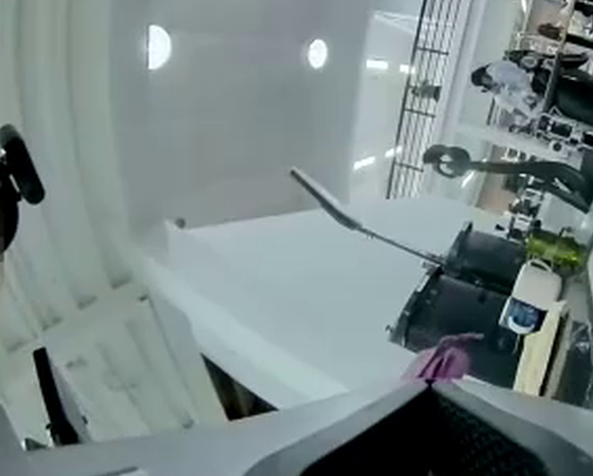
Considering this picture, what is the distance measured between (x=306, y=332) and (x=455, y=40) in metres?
5.84

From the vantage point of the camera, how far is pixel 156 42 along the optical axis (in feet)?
12.61

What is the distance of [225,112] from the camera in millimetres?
5055

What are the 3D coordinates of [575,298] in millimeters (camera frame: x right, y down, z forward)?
(465, 116, 397)

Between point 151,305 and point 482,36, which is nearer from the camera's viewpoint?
point 151,305

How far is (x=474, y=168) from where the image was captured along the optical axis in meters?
1.06

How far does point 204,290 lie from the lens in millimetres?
1378

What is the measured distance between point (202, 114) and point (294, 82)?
1.75 meters

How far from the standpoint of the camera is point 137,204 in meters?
1.72

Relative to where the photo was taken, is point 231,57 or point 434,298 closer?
point 434,298

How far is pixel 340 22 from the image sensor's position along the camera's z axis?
5.39 meters

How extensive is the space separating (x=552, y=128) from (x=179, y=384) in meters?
2.81

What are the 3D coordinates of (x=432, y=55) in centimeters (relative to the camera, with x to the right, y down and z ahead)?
(234.5, -354.9, 514.8)

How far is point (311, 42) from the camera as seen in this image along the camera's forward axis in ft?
17.44

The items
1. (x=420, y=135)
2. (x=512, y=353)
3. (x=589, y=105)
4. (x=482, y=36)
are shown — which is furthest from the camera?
(x=420, y=135)

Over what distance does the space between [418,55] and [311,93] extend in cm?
221.7

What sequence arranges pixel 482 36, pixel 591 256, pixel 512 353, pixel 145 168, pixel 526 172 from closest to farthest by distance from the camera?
pixel 591 256
pixel 526 172
pixel 512 353
pixel 145 168
pixel 482 36

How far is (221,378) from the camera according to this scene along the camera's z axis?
9.576 feet

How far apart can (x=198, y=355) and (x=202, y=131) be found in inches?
140.31

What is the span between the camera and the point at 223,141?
525.6 centimetres

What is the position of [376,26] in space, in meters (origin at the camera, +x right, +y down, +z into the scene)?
(1.277, -4.236, 5.533)

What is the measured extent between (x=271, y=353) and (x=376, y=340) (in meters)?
0.38

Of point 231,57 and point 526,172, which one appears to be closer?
point 526,172
